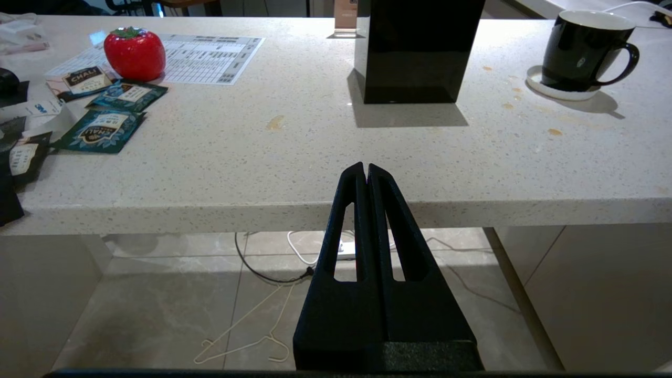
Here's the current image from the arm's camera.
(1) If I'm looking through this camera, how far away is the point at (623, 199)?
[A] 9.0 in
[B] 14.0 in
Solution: [B]
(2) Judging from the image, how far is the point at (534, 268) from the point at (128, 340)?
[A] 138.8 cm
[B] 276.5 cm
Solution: [A]
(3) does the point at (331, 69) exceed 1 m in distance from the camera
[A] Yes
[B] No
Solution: [B]
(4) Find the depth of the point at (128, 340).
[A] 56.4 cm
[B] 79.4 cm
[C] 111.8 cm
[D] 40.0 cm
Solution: [C]
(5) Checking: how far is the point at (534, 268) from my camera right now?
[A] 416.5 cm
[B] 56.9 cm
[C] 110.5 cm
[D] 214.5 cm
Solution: [C]
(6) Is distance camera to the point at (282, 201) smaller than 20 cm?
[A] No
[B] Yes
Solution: [A]
